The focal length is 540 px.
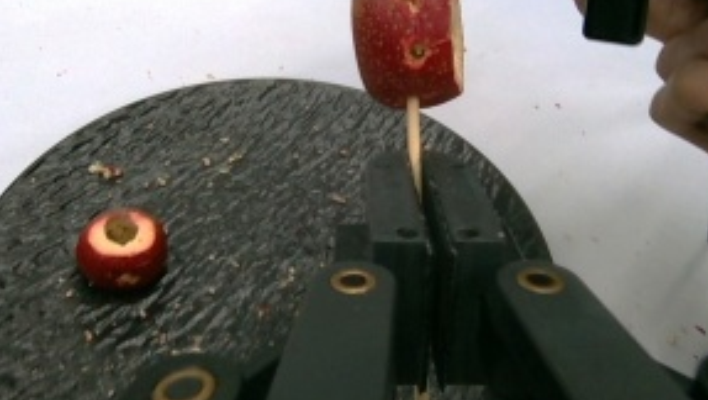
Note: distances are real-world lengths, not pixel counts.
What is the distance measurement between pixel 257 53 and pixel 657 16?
0.231 meters

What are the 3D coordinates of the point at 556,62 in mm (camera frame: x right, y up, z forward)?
(139, 94, 361)

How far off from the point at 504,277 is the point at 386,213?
0.020 m

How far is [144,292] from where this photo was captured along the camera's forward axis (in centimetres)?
19.3

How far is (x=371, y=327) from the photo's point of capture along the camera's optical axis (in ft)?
0.208

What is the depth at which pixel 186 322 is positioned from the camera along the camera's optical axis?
0.187 meters

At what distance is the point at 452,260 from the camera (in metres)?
0.077

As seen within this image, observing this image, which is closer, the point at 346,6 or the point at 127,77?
the point at 127,77

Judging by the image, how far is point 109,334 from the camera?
178 millimetres

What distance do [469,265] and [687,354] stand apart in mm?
184

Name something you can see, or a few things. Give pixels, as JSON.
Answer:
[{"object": "thin wooden skewer", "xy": [410, 134]}]

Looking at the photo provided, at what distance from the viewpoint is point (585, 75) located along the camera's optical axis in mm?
355

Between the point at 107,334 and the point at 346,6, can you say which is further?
the point at 346,6

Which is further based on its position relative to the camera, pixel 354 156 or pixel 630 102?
pixel 630 102

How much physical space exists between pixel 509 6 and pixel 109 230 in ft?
1.158

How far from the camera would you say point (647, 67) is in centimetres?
37.1

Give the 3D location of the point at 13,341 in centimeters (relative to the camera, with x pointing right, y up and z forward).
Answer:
(-10.4, -4.3, 16.6)

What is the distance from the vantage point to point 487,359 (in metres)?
0.078
